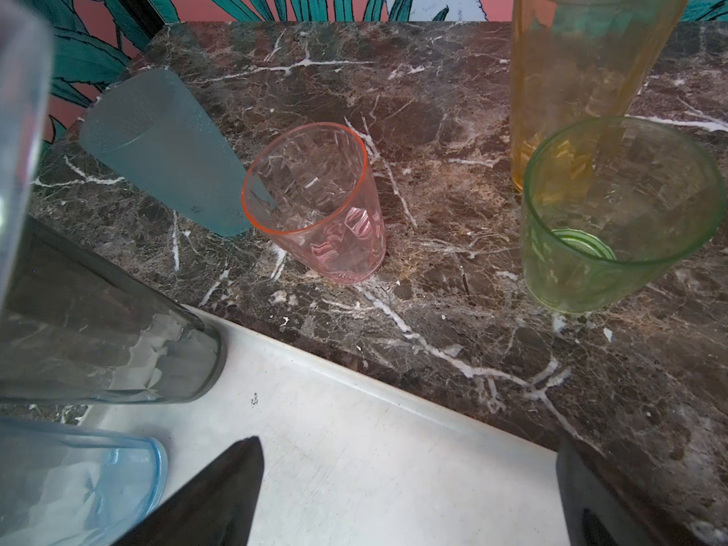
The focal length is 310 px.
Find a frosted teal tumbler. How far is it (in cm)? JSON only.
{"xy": [148, 131], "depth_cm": 20.2}
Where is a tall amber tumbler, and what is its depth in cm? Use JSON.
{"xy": [585, 46], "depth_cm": 14.6}
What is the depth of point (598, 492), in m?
0.070
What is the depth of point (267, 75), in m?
0.414
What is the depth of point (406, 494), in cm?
18.7
